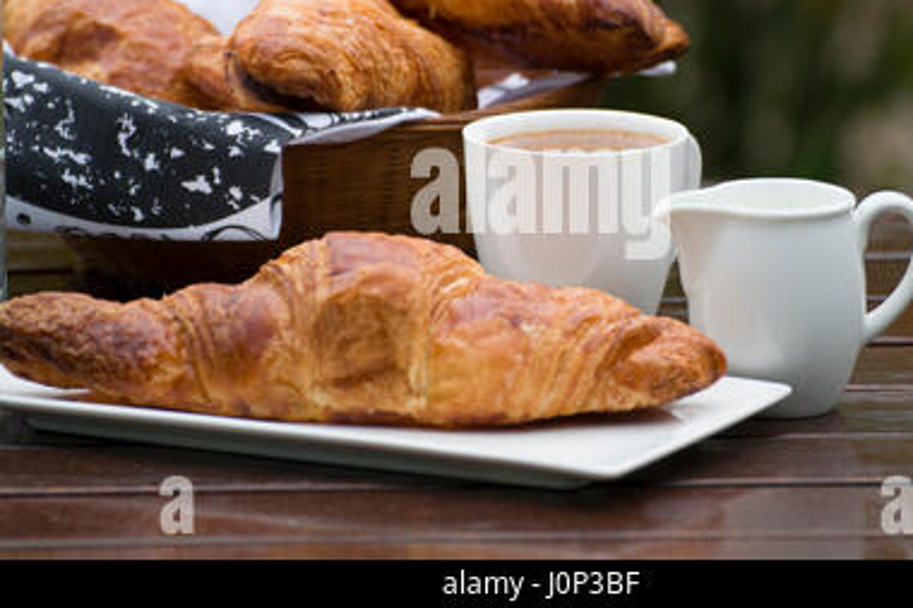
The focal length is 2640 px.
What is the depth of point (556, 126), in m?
0.828
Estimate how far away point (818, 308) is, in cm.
74.6
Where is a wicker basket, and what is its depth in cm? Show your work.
Location: (315, 200)
Edge pixels: (104, 277), (604, 85)
Apparent span = sqrt((604 - 104)^2 + (277 - 85)^2) = 536 px
True span: about 17.3 cm
Depth = focal length * true span / apparent span = 2640 * 17.3 / 536 = 85.2 cm
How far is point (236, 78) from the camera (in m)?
0.862
